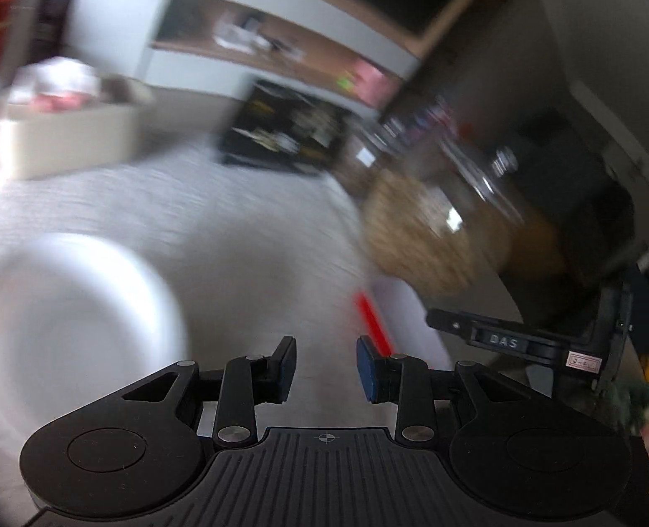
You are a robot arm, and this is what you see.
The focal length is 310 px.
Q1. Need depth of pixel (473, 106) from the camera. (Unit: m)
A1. 2.485 m

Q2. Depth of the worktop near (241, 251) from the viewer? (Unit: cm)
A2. 40.8 cm

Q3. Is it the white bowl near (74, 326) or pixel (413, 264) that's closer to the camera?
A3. the white bowl near (74, 326)

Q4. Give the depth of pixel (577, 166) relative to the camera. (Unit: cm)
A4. 89.6 cm

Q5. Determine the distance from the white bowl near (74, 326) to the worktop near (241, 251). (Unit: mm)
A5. 239 mm

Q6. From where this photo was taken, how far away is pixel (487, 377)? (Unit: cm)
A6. 8.2 cm

